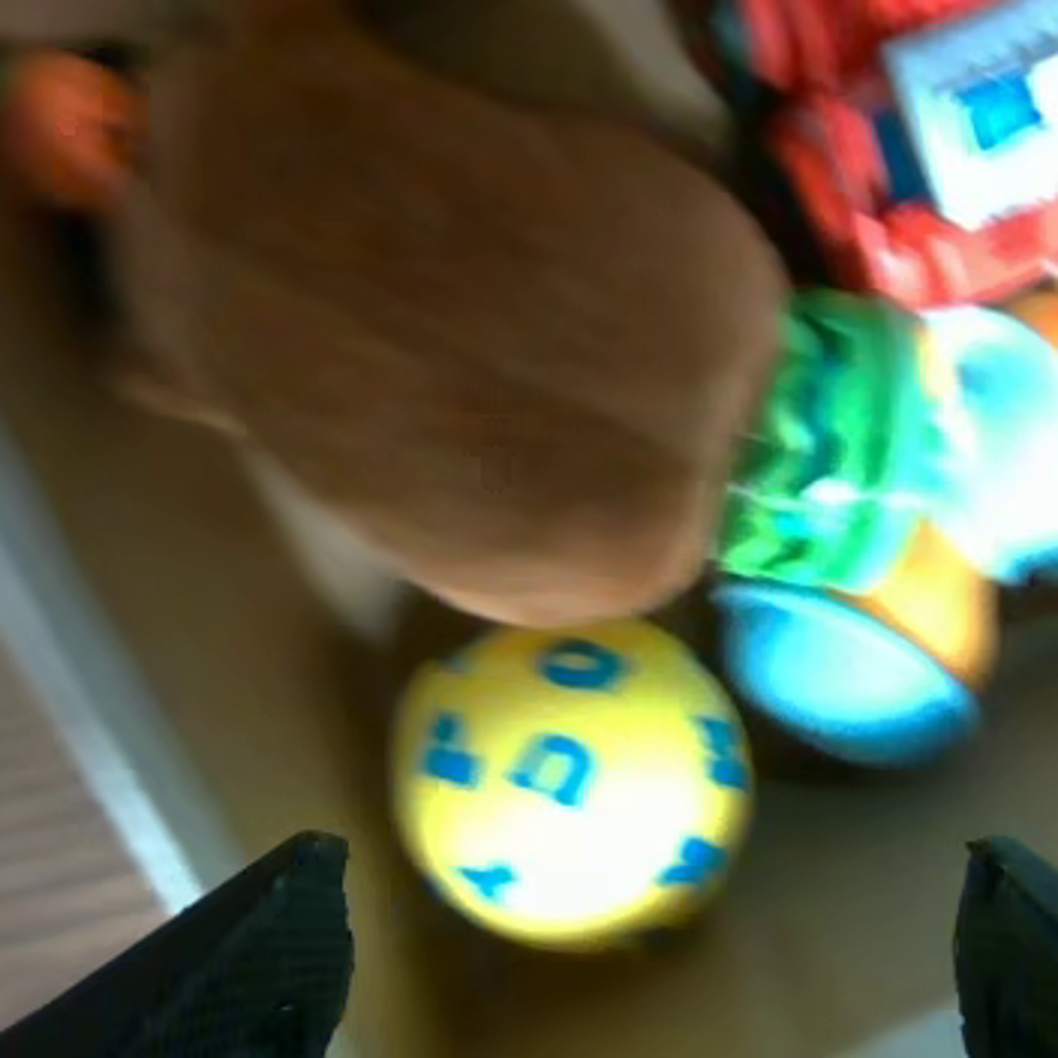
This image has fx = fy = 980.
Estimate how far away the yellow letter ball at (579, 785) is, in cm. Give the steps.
True span ≈ 6.3 cm
Edge pixels: (395, 785), (749, 785)
Apparent span = 749 − 395 = 354 px
Distance = focal length × true span ÷ apparent span = 980 × 6.3 ÷ 354 = 17.4 cm
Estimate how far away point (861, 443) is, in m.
0.15
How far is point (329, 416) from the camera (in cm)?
13.4
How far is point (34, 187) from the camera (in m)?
0.14
